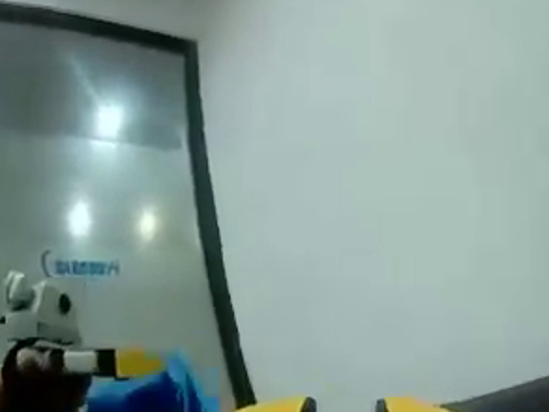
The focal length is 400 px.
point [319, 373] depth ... 34.5 inches
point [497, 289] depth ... 21.0 inches
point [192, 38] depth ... 67.0 inches
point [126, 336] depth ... 41.0 inches
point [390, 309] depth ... 28.0 inches
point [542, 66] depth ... 18.7 inches
